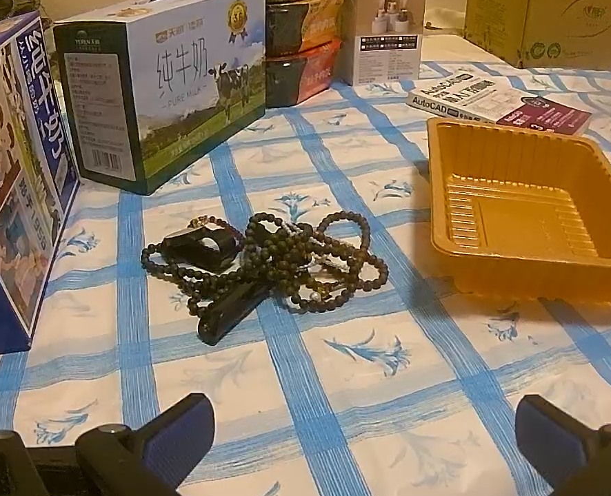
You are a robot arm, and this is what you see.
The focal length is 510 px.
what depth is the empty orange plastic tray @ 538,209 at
53.5 cm

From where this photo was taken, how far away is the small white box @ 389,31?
81.9 cm

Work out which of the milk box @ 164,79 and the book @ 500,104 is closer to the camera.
the milk box

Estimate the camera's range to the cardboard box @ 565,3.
94.2 cm

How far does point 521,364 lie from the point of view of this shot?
35.5 cm

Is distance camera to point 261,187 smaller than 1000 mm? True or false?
true

